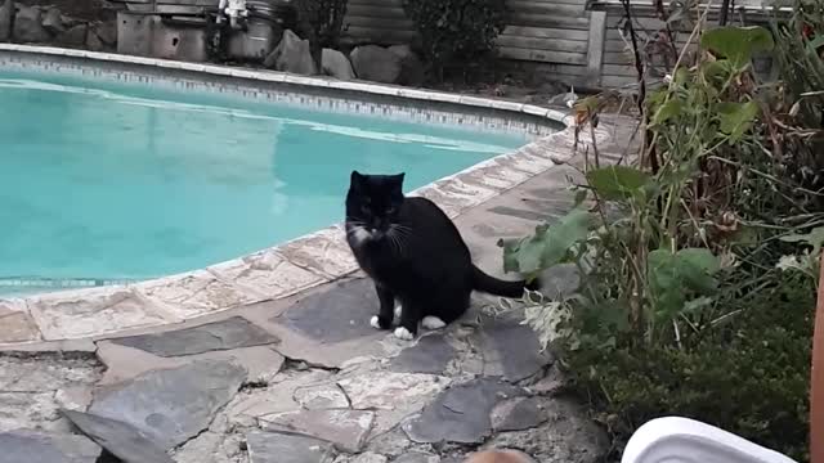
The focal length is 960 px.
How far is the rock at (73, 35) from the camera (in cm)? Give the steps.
Edges: (57, 37), (87, 37)
Real size ≈ 35.9 cm
Size in pixels = 87 - 57 = 30 px
Distance = focal length · real size / size in pixels = 960 · 35.9 / 30 = 1148.8 cm
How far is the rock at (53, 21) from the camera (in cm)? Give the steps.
Edges: (53, 6), (53, 35)
Real size ≈ 33.9 cm
Size in pixels = 35 - 6 = 29 px
Distance = focal length · real size / size in pixels = 960 · 33.9 / 29 = 1122.2 cm
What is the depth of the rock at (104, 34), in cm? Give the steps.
Edges: (110, 20), (110, 49)
Real size ≈ 34.8 cm
Size in pixels = 49 - 20 = 29 px
Distance = focal length · real size / size in pixels = 960 · 34.8 / 29 = 1152.0 cm
